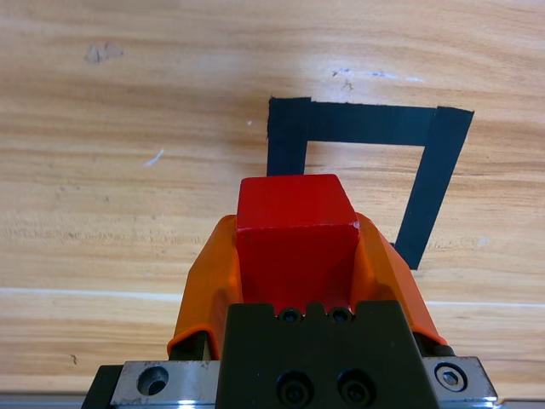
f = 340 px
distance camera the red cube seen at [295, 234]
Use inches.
About 4 in.

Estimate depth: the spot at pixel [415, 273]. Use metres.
Roughly 0.22 m from the viewpoint.

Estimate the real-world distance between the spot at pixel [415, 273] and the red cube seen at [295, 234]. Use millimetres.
I get 143 mm.

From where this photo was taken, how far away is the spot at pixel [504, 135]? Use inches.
The spot at pixel [504, 135] sits about 7 in away.

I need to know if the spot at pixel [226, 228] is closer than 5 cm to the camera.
no

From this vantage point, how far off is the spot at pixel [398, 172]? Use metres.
0.18 m.

